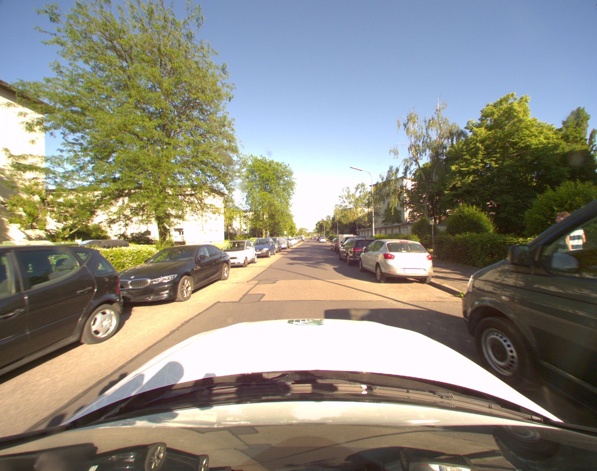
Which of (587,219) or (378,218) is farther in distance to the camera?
(378,218)

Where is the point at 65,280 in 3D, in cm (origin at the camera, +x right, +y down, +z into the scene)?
(-327, 63, 307)

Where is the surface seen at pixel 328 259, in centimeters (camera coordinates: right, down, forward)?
(167, 165, 1473)

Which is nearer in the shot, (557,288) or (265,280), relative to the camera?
(557,288)

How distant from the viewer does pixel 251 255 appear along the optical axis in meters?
13.6

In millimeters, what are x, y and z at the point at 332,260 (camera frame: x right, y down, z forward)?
(1936, 1659, 14402)

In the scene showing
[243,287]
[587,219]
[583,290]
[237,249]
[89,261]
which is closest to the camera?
[583,290]

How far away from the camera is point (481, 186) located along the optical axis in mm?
28418

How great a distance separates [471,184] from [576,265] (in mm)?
36514

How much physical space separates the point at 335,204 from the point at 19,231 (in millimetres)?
54772

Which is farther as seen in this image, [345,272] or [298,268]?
[298,268]

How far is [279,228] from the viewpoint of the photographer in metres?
66.1

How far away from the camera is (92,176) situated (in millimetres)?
13131

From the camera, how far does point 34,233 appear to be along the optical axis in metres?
18.4

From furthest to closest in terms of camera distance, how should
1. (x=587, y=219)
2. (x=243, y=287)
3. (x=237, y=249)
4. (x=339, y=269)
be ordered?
1. (x=237, y=249)
2. (x=339, y=269)
3. (x=243, y=287)
4. (x=587, y=219)

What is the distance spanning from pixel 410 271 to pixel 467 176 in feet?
103

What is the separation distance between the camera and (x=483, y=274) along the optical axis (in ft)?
8.61

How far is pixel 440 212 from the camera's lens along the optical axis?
39.3m

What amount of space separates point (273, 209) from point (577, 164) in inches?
1953

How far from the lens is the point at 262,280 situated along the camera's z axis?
8.06 meters

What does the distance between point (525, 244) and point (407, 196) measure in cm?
2346

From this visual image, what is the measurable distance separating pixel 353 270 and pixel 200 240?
4481 cm

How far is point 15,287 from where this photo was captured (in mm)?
2906
